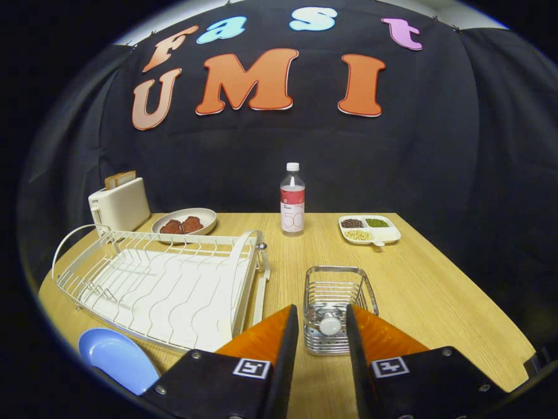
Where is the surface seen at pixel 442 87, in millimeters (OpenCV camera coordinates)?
(568, -562, 466)

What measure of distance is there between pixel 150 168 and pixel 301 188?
26.20 inches

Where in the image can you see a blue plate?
(117, 358)

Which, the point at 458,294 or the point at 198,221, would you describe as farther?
the point at 198,221

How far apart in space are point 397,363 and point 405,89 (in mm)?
825

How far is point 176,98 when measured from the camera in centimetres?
61.1

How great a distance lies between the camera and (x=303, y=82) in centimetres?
56.1

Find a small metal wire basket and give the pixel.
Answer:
[332,303]

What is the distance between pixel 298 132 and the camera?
2.070 feet

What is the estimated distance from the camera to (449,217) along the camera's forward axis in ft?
2.015

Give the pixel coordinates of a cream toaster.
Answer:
[119, 204]

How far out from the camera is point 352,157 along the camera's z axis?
25.23 inches

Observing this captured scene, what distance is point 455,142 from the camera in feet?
1.729

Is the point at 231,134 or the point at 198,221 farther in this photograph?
the point at 231,134

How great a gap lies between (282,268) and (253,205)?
0.412m

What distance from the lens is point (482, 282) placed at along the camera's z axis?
18.72 inches

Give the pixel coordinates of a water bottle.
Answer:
[292,200]

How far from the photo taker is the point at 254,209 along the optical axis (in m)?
0.744

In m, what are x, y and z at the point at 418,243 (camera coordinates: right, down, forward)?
(0.343, 0.095, 0.428)

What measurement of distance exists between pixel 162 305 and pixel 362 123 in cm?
74.7

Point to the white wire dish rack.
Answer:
(161, 285)

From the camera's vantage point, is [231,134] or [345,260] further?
[231,134]
